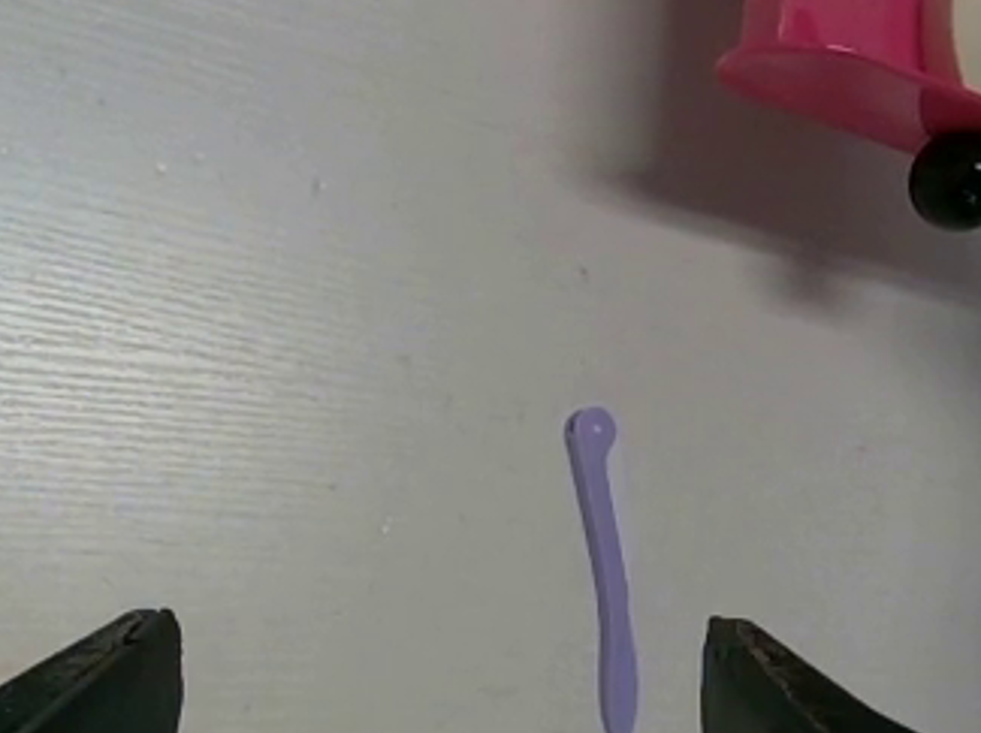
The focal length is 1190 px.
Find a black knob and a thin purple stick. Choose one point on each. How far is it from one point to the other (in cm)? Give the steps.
Black knob: at (961, 179), depth ~ 35.1 cm
Thin purple stick: at (602, 571), depth ~ 36.9 cm
Difference across the image ~ 15.8 cm
Depth difference = 36.9 - 35.1 = 1.8 cm
Straight-line distance = sqrt(difference across the image**2 + depth difference**2) = sqrt(15.8**2 + 1.8**2) = 15.9 cm
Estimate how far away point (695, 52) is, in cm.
40.6
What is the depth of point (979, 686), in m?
0.449
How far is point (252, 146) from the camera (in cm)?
32.8
